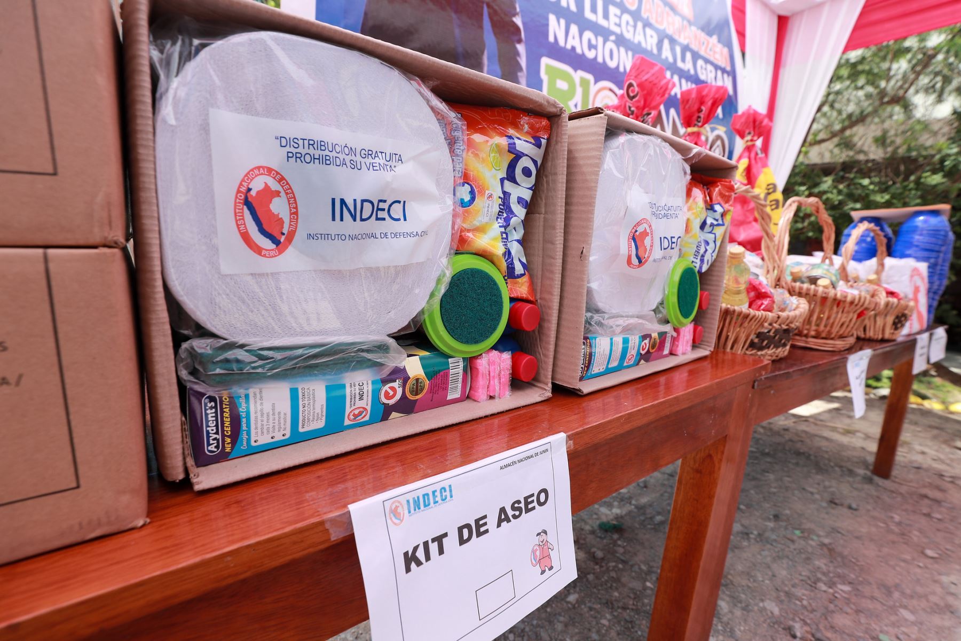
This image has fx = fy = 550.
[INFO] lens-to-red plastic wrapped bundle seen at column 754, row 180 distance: 138.5 centimeters
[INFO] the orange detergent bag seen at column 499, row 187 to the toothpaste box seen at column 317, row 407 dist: 28.1 centimeters
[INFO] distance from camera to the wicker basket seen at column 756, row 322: 92.3 centimeters
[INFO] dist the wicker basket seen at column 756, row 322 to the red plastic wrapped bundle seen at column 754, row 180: 62.5 centimeters
